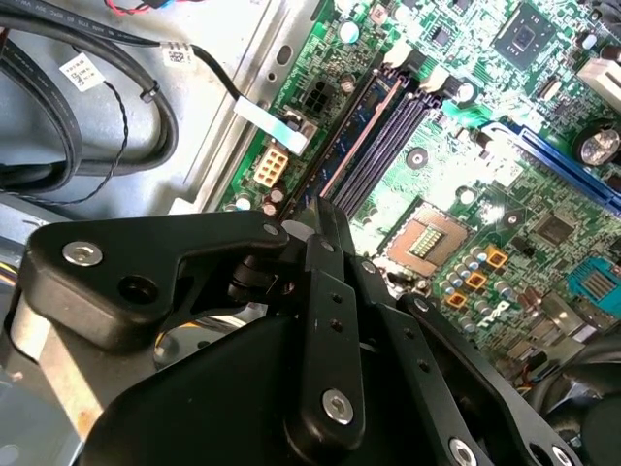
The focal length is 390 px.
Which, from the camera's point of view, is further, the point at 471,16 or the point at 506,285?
the point at 506,285

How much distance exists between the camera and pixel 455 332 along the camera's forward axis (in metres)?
0.112

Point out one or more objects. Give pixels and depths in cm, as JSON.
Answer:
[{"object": "ram", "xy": [351, 136], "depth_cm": 17.7}]

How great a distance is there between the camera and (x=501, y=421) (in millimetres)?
85

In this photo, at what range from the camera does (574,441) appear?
0.207 meters

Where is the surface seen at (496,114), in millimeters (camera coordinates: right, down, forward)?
(96, -61, 197)

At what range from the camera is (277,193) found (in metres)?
0.196

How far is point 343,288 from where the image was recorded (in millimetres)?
98

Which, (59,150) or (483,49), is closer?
(483,49)

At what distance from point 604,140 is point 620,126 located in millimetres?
11

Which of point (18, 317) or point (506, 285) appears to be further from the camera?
point (506, 285)

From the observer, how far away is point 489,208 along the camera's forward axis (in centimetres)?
22.4

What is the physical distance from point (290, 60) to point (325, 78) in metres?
0.020

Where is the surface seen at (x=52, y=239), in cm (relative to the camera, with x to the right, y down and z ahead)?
(-4.6, 0.1, 6.9)

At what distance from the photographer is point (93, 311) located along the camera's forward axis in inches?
2.47

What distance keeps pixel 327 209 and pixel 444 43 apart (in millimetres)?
101

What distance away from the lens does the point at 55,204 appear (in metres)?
0.214

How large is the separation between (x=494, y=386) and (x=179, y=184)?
185 millimetres
